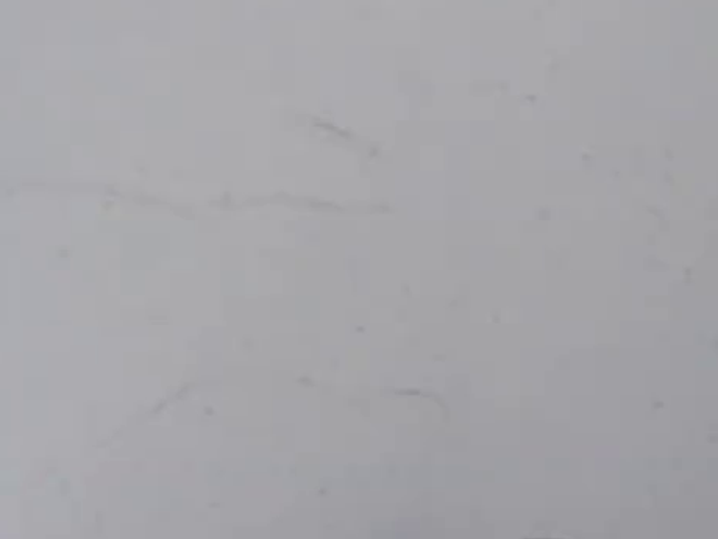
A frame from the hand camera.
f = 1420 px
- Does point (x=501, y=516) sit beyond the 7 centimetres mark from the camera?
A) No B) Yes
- B) Yes
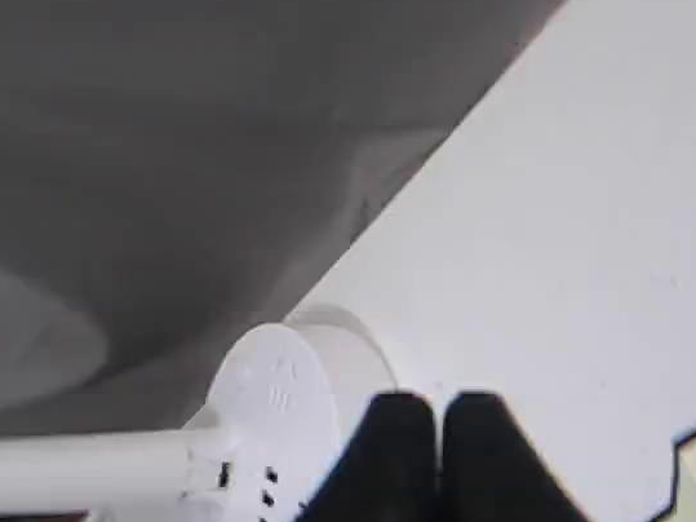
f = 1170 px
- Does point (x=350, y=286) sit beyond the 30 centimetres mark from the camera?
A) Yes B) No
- A) Yes
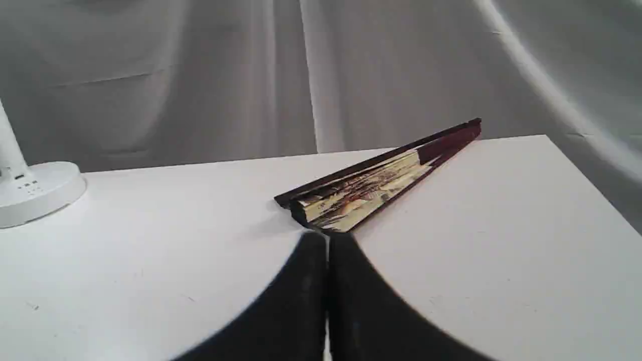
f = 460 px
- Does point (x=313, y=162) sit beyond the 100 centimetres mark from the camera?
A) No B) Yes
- A) No
